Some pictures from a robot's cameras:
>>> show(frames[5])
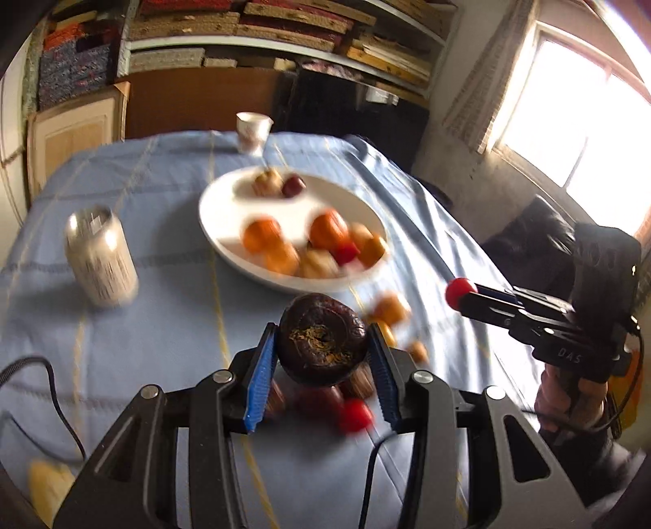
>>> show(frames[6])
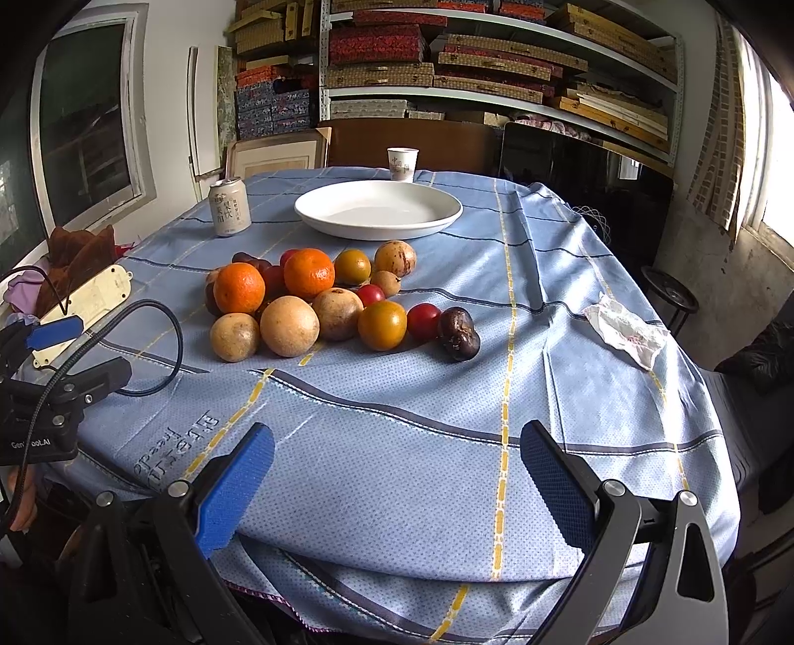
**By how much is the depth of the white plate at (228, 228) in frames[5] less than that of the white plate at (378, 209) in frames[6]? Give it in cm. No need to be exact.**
19 centimetres.

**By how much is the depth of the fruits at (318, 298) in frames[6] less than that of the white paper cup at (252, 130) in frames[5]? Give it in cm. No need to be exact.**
21 centimetres.

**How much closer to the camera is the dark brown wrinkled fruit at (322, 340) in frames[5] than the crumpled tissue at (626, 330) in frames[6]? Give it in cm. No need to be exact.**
15 centimetres.

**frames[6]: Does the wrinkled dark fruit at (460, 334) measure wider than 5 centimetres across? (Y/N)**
N.

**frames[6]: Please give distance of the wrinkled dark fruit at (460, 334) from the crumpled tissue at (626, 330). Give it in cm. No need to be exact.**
21 centimetres.

